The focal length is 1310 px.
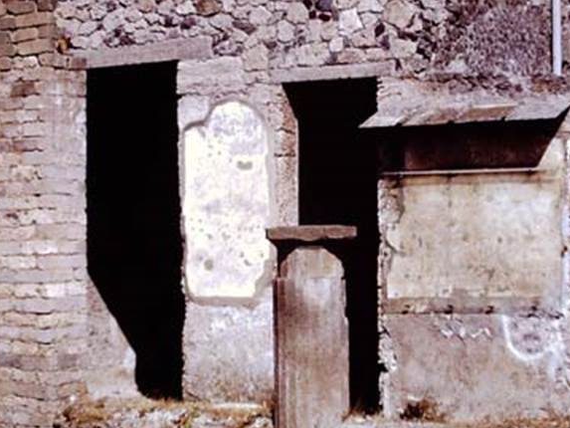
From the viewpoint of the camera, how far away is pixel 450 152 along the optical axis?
9141 mm

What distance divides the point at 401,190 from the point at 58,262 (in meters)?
2.78

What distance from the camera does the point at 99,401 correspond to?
1029 cm

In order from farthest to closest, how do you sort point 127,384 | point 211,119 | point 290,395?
point 127,384 → point 211,119 → point 290,395

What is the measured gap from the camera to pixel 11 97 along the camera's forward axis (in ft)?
34.0

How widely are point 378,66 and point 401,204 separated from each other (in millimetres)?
1168

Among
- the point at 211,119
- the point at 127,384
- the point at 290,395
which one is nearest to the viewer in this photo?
the point at 290,395

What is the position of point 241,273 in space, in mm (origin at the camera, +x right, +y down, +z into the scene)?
(-349, 473, 10510)

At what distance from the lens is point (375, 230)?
12259 millimetres

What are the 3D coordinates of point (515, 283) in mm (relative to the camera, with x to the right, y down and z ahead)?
(1584, 475, 8993)

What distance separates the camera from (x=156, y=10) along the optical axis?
1076 centimetres

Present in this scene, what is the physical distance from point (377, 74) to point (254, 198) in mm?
1472

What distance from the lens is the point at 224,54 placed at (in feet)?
34.5

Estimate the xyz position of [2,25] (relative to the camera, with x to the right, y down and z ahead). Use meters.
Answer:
(-2.24, -1.49, 10.45)

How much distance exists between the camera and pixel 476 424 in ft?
28.3

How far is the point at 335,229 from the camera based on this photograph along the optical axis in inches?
352

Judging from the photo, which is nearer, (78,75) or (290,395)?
(290,395)

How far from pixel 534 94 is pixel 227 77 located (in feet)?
8.12

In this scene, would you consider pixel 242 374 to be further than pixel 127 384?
No

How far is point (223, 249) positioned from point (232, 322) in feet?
1.96

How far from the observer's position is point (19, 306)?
10.2 m

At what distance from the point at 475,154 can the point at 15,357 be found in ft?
12.8

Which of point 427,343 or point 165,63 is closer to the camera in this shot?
point 427,343
